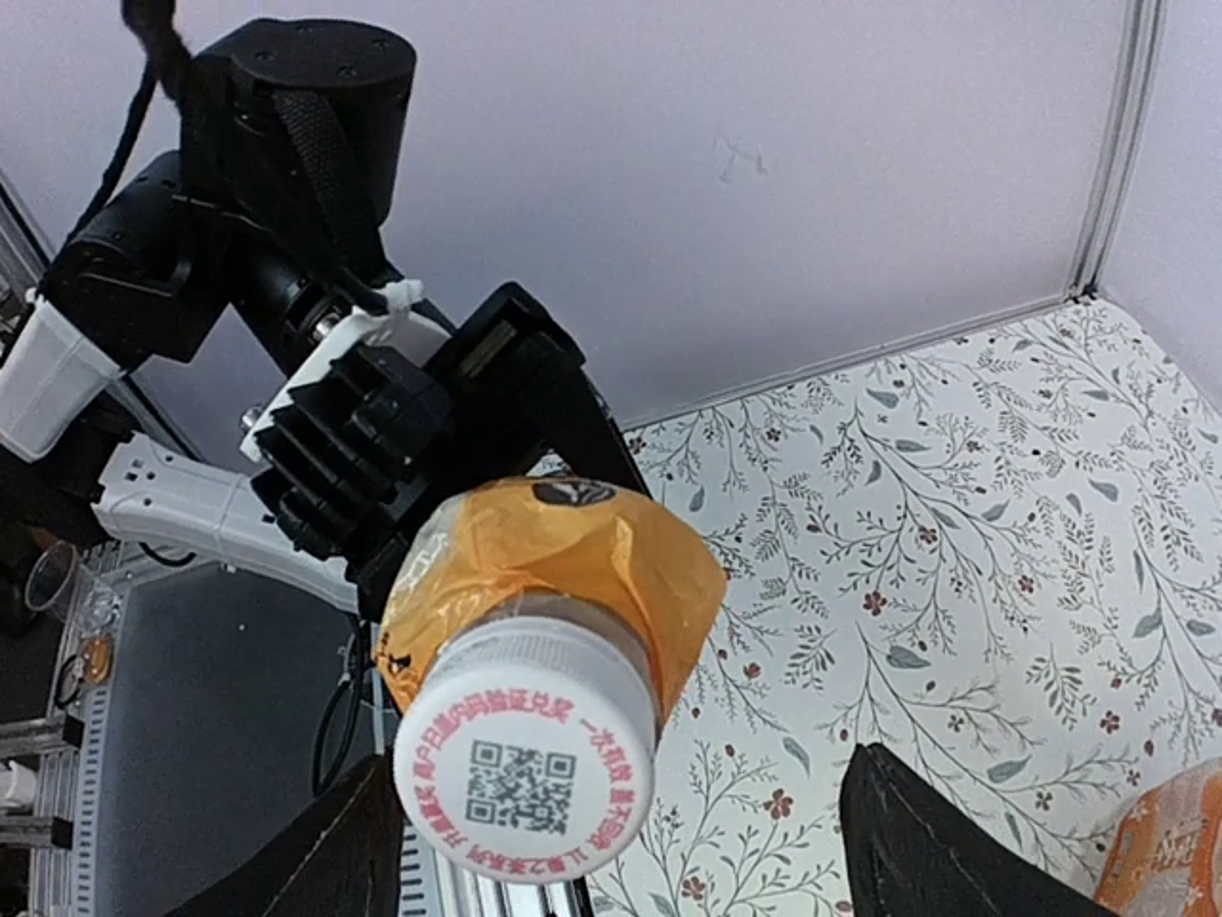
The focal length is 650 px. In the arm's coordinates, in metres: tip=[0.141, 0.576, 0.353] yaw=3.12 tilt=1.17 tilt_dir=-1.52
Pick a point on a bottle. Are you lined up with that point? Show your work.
Bottle: at (554, 606)
Where the gripper would land if lowered vertically: (622, 788)
Gap right in the image ≈ -0.002 m
Gap up in the image ≈ 0.017 m
Image right, in the arm's axes = (cos(yaw), sin(yaw)) = (cos(3.12), sin(3.12)) = (-1.000, 0.022)
Image up, in the arm's axes = (-sin(yaw), cos(yaw)) = (-0.022, -1.000)
Move = gap right × image right + gap up × image up = -0.002 × (-1.000, 0.022) + 0.017 × (-0.022, -1.000) = (0.002, -0.017) m
Goal = tip + move = (0.141, 0.576) + (0.002, -0.017) = (0.143, 0.559) m
Length of the move = √(0.002² + (-0.017)²) = 0.017 m
Lined up (within 0.02 m)? 0.017 < 0.02, so yes
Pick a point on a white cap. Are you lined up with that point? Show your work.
White cap: at (527, 730)
Where the gripper would land if lowered vertically: (622, 788)
Gap right in the image ≈ -0.002 m
Gap up in the image ≈ -0.002 m
Image right, in the arm's axes = (cos(yaw), sin(yaw)) = (cos(3.12), sin(3.12)) = (-1.000, 0.022)
Image up, in the arm's axes = (-sin(yaw), cos(yaw)) = (-0.022, -1.000)
Move = gap right × image right + gap up × image up = -0.002 × (-1.000, 0.022) + (-0.002) × (-0.022, -1.000) = (0.002, 0.002) m
Goal = tip + move = (0.141, 0.576) + (0.002, 0.002) = (0.143, 0.578) m
Length of the move = √(0.002² + 0.002²) = 0.003 m
Lined up (within 0.02 m)? 0.003 < 0.02, so yes
